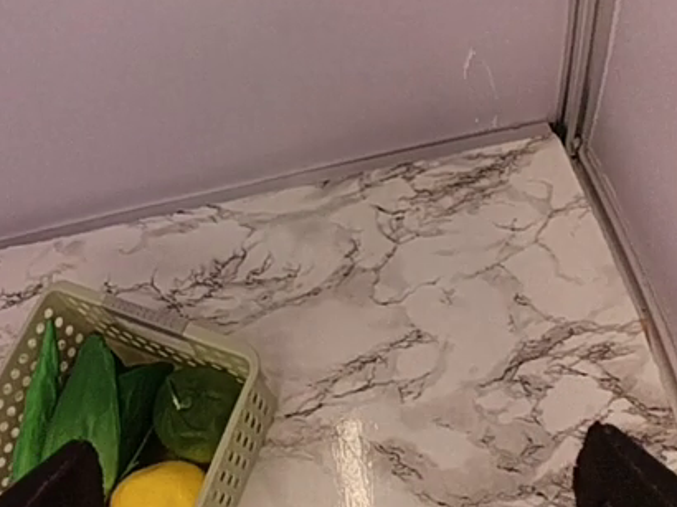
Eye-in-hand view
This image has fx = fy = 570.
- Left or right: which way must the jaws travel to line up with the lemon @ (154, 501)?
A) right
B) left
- B
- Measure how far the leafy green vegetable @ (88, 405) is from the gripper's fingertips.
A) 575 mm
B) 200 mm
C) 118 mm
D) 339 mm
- D
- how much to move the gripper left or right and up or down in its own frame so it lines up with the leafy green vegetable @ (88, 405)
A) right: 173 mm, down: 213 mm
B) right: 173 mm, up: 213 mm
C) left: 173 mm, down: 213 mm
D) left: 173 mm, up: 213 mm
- C
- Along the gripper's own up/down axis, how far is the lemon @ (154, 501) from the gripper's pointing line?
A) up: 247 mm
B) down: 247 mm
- B
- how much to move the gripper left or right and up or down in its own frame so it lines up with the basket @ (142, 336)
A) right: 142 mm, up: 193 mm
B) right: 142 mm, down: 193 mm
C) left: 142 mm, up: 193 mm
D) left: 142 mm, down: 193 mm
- D
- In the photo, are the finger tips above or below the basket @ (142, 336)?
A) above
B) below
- B
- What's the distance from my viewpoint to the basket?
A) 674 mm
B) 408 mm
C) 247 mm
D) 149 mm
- B
